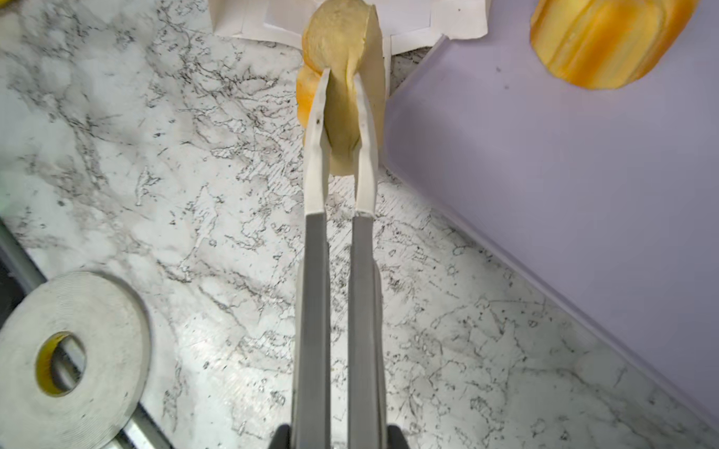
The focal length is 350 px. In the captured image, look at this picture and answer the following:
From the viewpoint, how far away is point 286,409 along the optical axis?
0.22 metres

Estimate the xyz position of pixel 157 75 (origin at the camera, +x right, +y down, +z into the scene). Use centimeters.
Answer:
(-17.7, -12.1, 30.7)

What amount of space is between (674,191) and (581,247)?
6.7cm

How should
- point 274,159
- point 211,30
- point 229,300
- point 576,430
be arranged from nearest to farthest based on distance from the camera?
point 576,430 → point 229,300 → point 274,159 → point 211,30

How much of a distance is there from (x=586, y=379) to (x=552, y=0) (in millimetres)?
224

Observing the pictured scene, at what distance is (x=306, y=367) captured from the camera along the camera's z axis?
76 mm

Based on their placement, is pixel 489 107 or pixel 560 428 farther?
pixel 489 107

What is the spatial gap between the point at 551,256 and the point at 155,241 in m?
0.28

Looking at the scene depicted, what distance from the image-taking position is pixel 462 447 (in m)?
0.21

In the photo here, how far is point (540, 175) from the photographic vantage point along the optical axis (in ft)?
0.80

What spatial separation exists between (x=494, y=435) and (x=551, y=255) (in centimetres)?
10.9

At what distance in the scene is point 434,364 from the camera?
220 mm

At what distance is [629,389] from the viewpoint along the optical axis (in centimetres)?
20.7

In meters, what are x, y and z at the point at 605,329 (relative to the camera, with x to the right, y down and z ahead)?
(0.147, 0.060, 0.215)

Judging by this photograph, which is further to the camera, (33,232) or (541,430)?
(33,232)

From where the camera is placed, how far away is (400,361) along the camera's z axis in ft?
0.73

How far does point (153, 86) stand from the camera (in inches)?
11.96

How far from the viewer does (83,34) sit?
329mm

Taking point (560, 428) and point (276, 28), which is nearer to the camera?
point (560, 428)

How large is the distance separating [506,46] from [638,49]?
8.0 cm

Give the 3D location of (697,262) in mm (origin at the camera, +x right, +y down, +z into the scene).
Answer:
(202, 22, 220)

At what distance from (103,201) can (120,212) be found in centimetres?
2.0

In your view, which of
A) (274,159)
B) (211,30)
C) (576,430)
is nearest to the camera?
(576,430)
